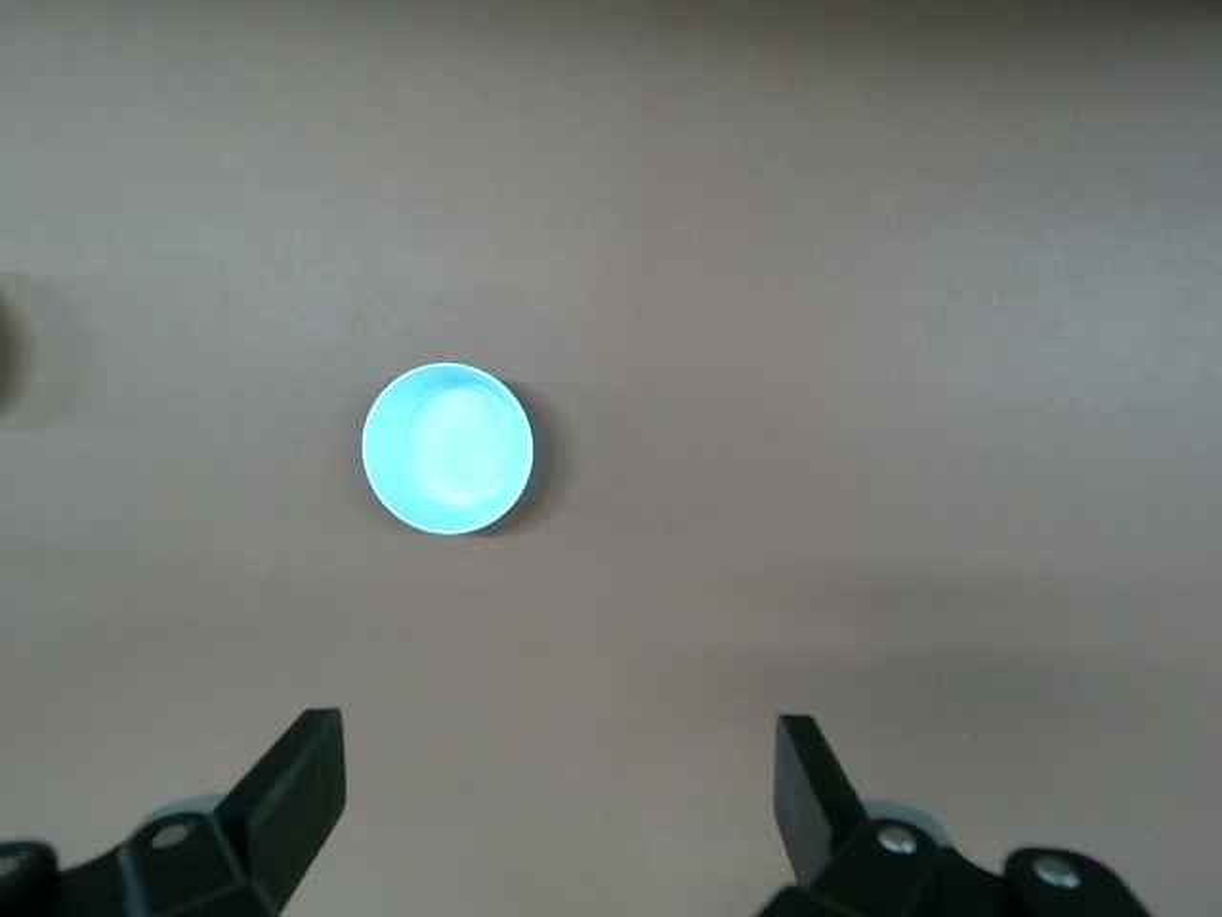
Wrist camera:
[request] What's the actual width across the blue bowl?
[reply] It measures about 120mm.
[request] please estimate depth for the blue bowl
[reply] I'd say 556mm.
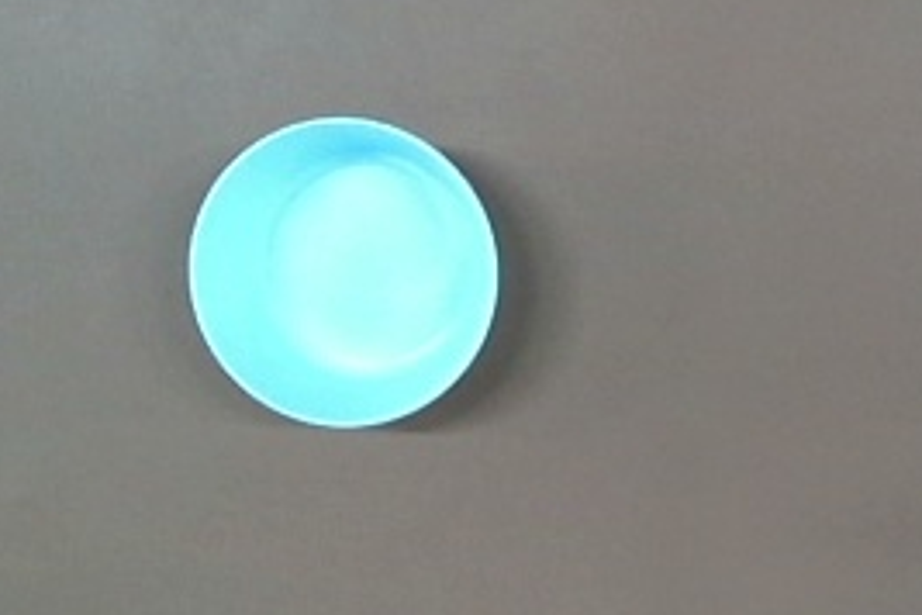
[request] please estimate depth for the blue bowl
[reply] I'd say 556mm.
